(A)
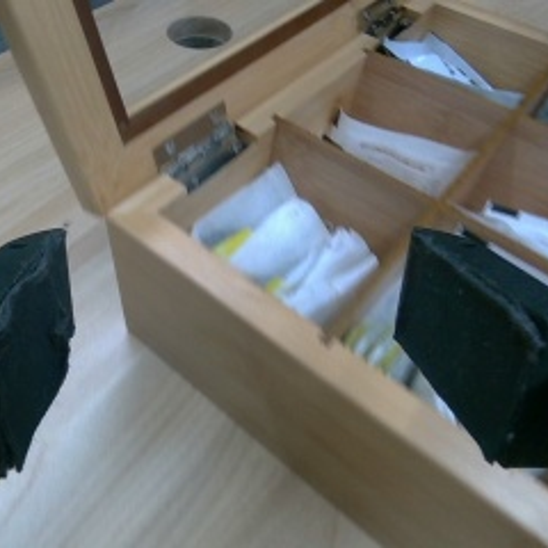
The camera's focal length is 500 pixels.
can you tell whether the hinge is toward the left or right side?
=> left
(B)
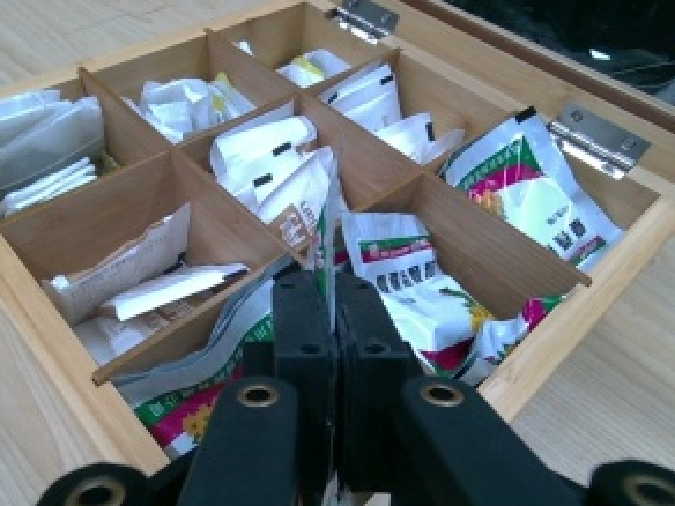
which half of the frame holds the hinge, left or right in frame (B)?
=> right
